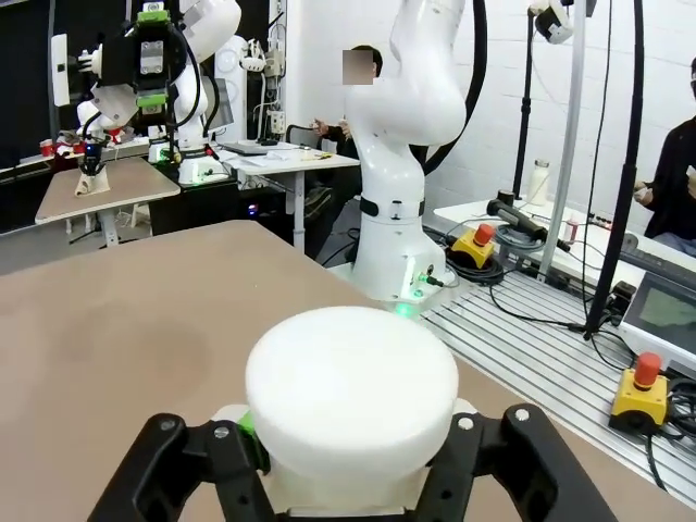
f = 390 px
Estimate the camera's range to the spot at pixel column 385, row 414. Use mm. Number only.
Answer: 82
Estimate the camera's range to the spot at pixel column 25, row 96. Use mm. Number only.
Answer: 2576
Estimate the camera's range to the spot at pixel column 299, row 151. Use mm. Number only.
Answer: 2094
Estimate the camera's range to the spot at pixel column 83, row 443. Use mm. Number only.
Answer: 236
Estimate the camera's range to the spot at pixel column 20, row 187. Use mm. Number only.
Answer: 2880
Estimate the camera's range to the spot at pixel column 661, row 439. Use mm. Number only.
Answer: 380
